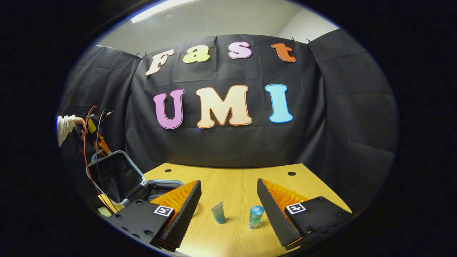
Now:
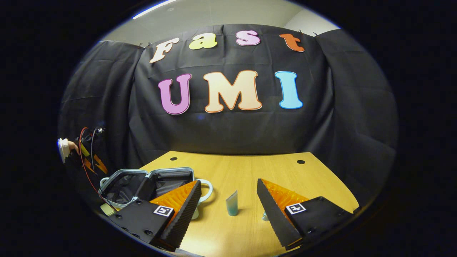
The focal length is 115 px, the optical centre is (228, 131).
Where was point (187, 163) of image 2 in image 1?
[180, 175]
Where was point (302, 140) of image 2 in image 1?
[293, 152]
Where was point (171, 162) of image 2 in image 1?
[165, 174]
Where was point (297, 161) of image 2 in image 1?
[288, 173]
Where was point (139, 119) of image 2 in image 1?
[135, 131]
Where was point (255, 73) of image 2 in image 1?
[245, 88]
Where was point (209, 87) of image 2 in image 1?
[201, 103]
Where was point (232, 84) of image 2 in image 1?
[223, 100]
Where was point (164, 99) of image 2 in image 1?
[158, 113]
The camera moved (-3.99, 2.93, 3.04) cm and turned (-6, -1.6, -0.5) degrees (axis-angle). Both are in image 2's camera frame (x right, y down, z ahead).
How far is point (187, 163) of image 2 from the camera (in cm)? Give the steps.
In image 1: (180, 175)
Lens distortion: too large to triangulate
Depth ≈ 69.4 cm
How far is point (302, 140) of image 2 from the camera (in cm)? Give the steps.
In image 1: (293, 152)
Lens distortion: too large to triangulate
Depth ≈ 73.8 cm
